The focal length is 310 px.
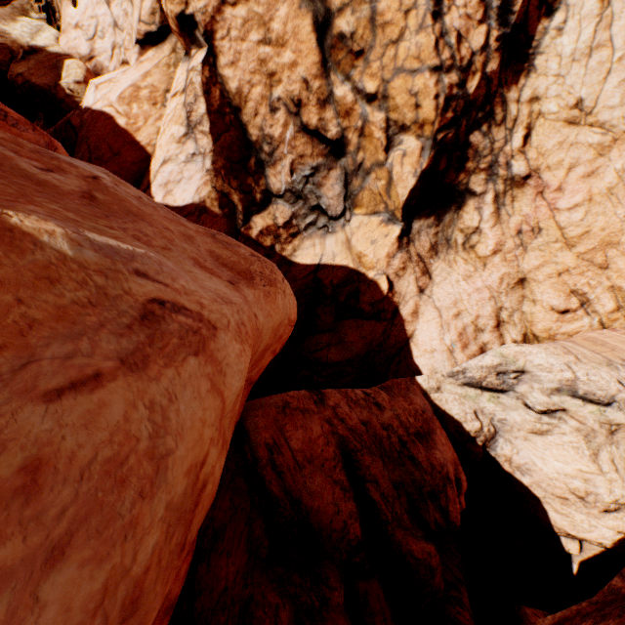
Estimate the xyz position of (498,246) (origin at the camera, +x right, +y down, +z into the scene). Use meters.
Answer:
(8.26, -2.93, 13.88)

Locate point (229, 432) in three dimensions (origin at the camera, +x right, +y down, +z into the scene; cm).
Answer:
(-101, 146, 381)

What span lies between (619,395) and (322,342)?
33.3 ft

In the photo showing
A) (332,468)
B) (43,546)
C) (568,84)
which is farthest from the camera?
(568,84)

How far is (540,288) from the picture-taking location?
44.4 ft

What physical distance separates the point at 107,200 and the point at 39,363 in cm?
327

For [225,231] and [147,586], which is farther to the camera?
[225,231]

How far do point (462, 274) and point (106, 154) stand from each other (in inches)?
767

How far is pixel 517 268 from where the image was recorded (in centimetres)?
1372

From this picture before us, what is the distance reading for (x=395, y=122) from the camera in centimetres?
1288

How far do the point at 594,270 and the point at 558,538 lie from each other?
10.5m

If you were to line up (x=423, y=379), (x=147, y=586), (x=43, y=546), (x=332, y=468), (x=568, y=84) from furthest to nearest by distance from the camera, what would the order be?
(x=568, y=84)
(x=423, y=379)
(x=332, y=468)
(x=147, y=586)
(x=43, y=546)

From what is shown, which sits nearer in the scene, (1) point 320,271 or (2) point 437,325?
(2) point 437,325

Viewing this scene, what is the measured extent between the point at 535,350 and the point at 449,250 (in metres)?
6.12

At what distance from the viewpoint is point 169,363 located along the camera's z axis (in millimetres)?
2658

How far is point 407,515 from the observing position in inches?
322

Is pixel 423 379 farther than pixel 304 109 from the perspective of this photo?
No

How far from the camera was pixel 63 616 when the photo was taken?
4.99ft

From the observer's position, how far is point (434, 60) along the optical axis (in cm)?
1133

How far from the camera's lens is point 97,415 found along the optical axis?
1890 mm

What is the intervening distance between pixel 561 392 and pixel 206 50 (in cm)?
2034

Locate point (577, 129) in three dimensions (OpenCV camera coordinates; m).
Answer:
(10.92, -7.54, 12.88)

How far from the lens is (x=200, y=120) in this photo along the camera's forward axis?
1466cm
